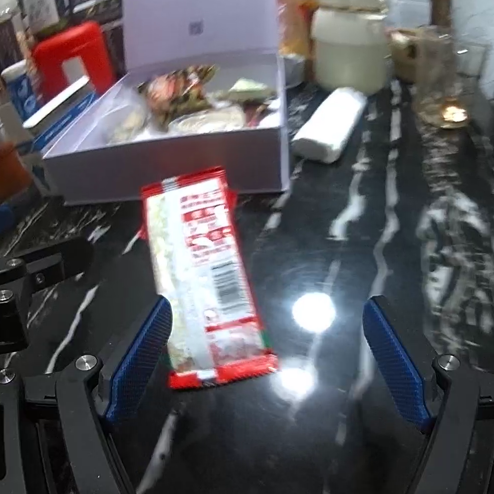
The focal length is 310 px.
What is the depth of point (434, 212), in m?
0.217
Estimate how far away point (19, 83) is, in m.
0.237
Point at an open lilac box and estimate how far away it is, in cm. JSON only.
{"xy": [174, 164], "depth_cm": 23.1}
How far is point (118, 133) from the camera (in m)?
0.337
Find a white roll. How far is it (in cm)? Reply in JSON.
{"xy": [327, 124], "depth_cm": 28.2}
